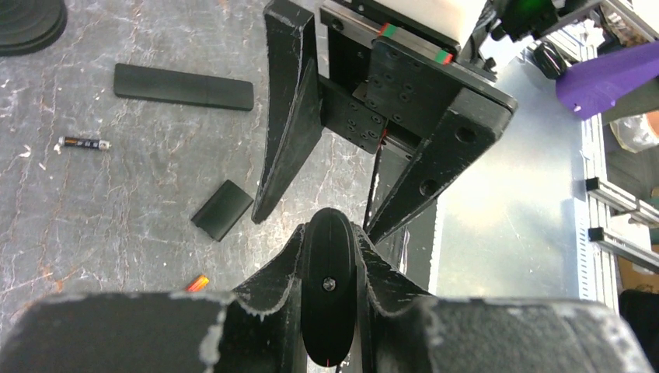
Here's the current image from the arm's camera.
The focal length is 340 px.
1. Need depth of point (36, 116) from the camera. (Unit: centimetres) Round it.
~33 cm
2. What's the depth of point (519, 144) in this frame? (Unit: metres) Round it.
~0.66 m
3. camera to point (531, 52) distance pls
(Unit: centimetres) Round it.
~76 cm
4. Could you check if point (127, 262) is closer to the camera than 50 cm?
Yes
